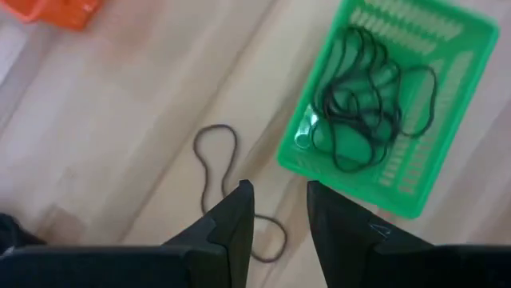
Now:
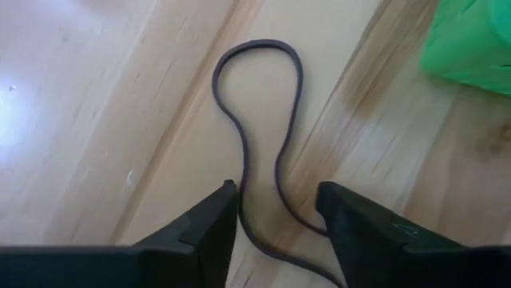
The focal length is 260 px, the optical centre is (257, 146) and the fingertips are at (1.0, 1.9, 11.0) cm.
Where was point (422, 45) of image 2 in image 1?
[283, 139]
